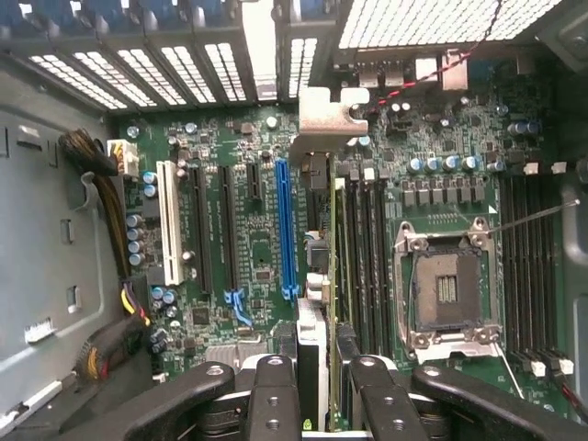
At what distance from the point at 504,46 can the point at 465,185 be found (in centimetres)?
9.4

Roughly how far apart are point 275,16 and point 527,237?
0.778 ft

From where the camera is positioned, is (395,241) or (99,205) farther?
(395,241)

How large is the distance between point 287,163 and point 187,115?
0.266 feet

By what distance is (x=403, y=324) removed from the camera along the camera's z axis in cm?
26.7

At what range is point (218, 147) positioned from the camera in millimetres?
262

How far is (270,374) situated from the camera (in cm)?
9.9

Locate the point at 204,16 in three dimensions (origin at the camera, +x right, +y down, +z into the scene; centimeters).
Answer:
(-3.8, -8.9, 15.2)

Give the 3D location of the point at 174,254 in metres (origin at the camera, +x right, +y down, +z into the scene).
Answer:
(-0.082, 0.021, 0.249)

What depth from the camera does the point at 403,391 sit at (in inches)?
3.52

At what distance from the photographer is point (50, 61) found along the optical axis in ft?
0.557

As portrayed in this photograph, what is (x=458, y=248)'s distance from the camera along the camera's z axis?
10.42 inches

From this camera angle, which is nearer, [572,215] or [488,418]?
[488,418]

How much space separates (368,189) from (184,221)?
0.135 metres

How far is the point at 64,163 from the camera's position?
206mm

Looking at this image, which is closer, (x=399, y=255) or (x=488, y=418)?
(x=488, y=418)

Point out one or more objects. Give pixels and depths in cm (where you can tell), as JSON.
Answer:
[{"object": "gpu", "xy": [333, 240]}, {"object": "bare processor socket", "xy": [447, 288], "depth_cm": 26.8}]

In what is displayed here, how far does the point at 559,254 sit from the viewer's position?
0.270 metres
